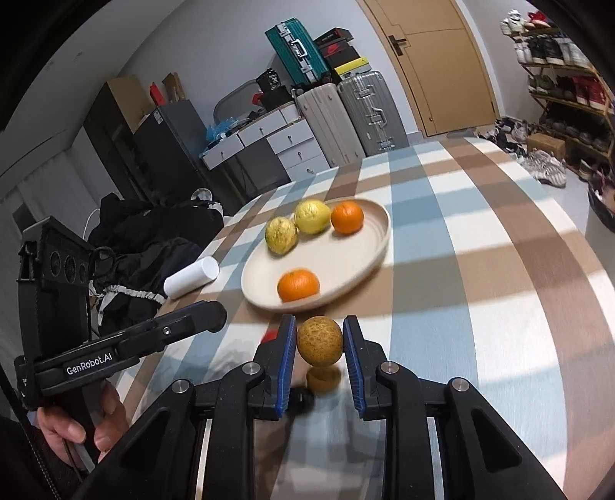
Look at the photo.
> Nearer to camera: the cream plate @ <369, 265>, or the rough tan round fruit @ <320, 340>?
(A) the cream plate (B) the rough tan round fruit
B
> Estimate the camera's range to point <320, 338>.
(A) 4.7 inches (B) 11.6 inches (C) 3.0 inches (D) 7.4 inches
A
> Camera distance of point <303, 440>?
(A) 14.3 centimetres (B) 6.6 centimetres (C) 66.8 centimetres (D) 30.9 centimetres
A
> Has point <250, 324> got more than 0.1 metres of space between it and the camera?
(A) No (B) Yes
B
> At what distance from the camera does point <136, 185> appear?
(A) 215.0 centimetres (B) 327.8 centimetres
A
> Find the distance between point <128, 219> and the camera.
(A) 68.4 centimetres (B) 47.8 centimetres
A
